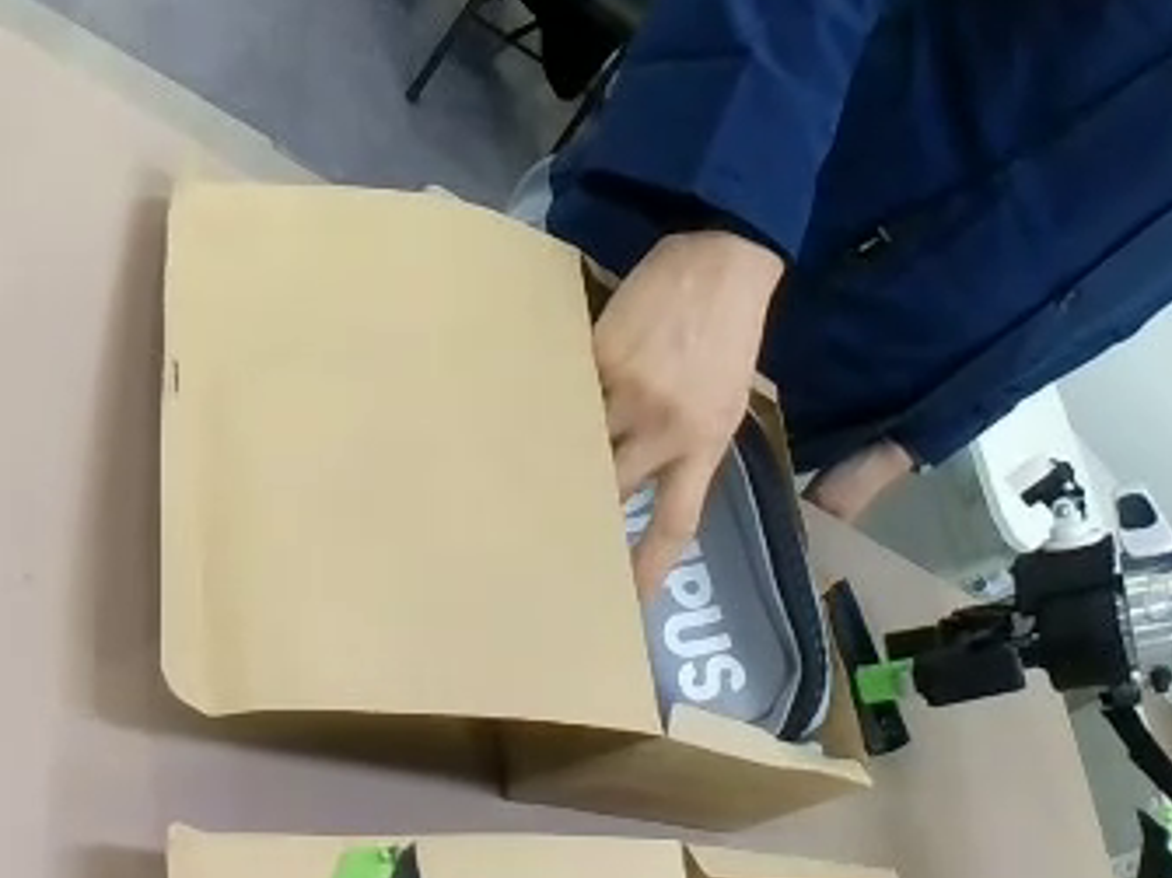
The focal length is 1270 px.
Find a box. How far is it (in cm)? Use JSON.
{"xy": [390, 487], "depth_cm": 43.8}
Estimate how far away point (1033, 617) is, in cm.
74.9
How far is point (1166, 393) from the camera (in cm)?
337.6
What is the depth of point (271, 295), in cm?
44.5
